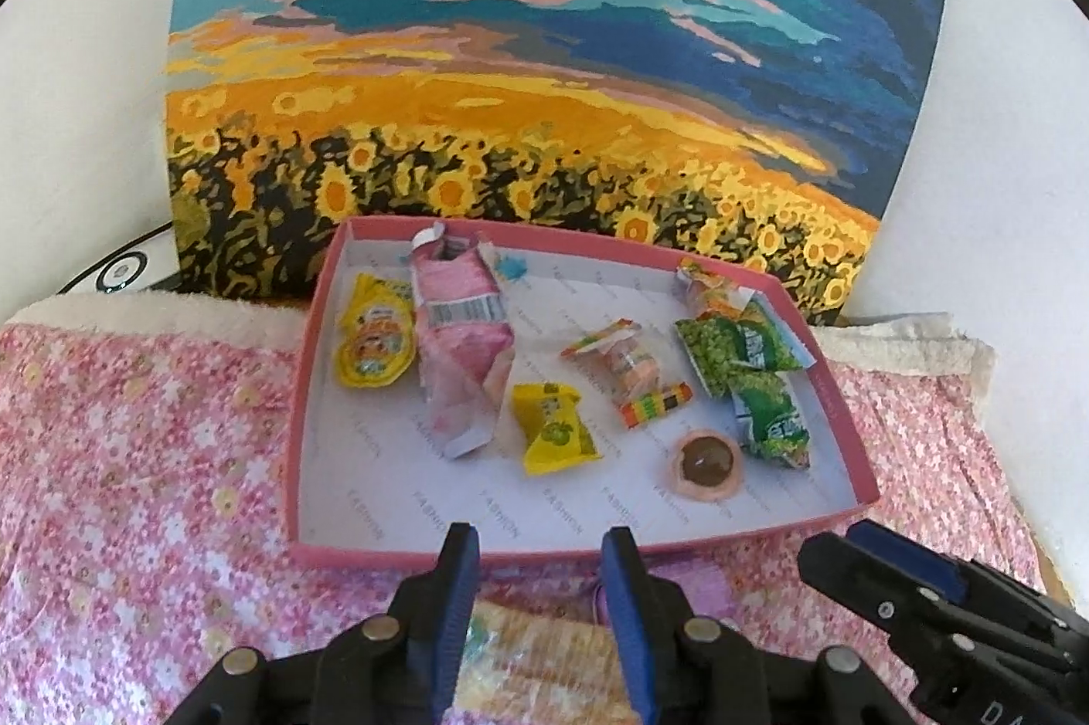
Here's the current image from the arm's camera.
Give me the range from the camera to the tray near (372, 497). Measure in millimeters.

174

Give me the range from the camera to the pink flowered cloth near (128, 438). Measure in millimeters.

153

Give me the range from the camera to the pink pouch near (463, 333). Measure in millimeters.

144

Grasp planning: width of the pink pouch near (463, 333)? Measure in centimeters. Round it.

3

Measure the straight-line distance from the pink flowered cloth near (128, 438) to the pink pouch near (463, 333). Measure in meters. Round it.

0.16

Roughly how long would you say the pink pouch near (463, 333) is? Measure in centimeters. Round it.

8

